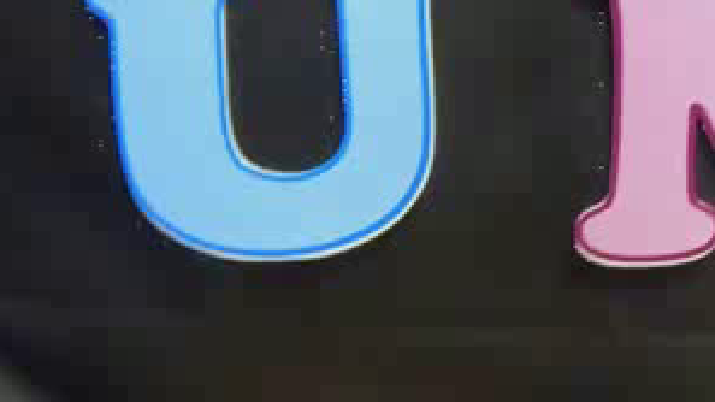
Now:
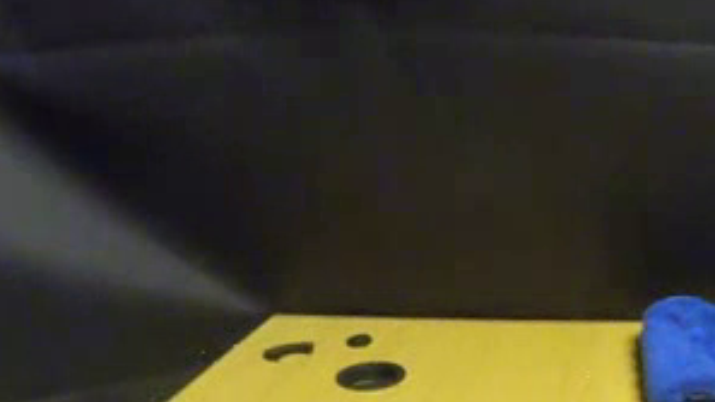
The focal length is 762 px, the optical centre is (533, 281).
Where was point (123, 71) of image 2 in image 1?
[66, 318]
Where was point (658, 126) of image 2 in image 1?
[491, 386]
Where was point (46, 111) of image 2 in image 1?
[10, 342]
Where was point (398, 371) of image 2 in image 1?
out of view
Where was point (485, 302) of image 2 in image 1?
out of view
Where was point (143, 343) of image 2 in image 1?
out of view
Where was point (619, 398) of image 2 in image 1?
out of view
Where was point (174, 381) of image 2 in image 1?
out of view
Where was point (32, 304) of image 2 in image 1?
out of view
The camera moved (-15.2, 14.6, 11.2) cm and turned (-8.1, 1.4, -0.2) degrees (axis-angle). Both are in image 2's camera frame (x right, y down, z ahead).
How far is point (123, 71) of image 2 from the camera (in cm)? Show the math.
Match in image 1: (66, 318)
Lens distortion: too large to triangulate
Estimated depth ≈ 55.1 cm
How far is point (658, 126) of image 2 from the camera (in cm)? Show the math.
Match in image 1: (491, 386)
Lens distortion: too large to triangulate
Estimated depth ≈ 57.4 cm
